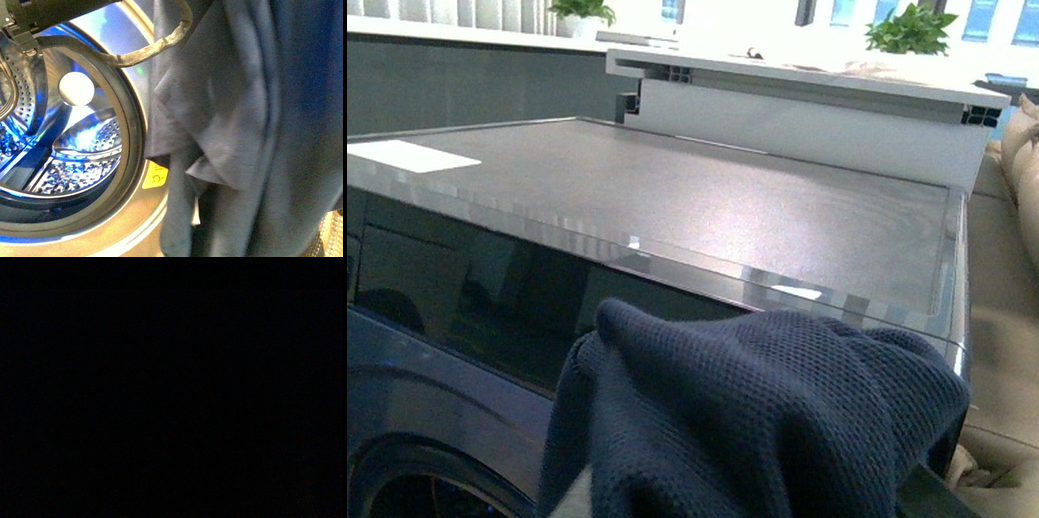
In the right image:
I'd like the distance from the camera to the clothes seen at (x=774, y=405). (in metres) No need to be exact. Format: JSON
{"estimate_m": 0.06}
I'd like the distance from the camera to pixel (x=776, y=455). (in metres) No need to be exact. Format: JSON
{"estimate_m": 0.06}
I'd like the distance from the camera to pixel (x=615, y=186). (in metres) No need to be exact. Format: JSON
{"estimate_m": 0.52}
